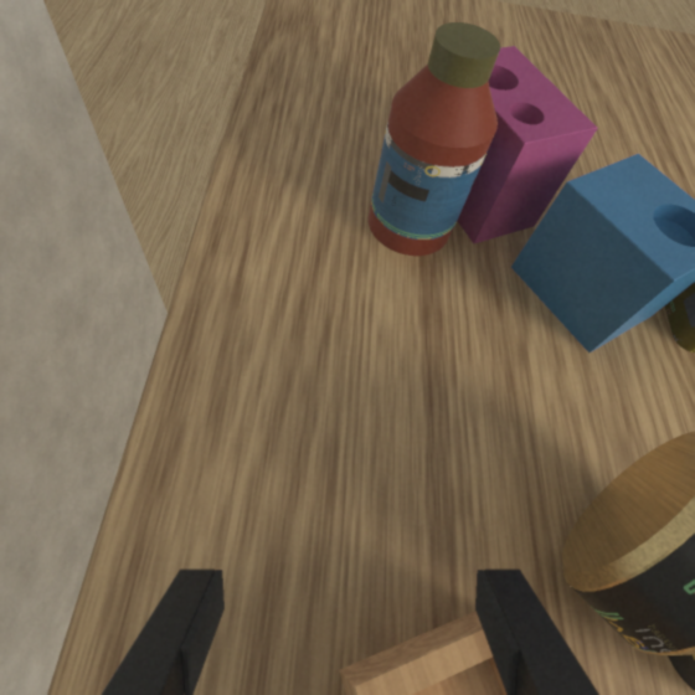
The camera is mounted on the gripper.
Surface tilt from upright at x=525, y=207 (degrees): 0
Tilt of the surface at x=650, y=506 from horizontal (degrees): 90
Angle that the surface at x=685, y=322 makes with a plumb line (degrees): 0
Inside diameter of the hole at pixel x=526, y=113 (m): 0.020
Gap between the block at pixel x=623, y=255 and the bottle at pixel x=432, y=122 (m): 0.043
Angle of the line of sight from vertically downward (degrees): 30
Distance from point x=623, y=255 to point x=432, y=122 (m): 0.114
